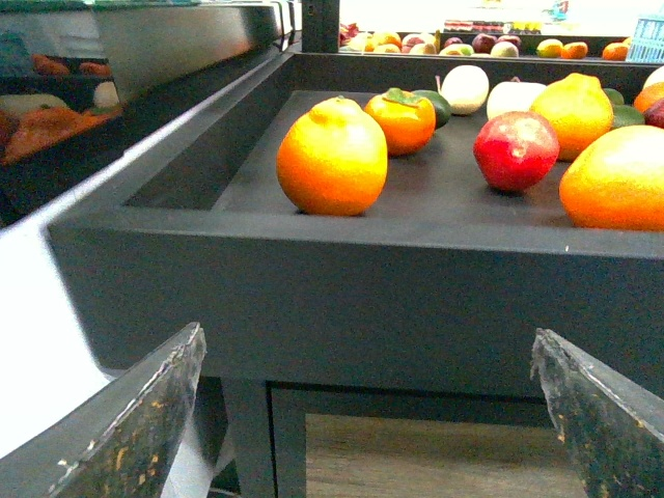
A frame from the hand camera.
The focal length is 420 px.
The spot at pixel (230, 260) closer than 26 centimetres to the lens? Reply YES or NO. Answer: YES
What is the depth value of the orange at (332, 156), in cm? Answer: 28.5
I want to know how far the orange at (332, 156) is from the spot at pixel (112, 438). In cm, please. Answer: 24.2
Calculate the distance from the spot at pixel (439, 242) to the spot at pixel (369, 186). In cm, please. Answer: 13.7
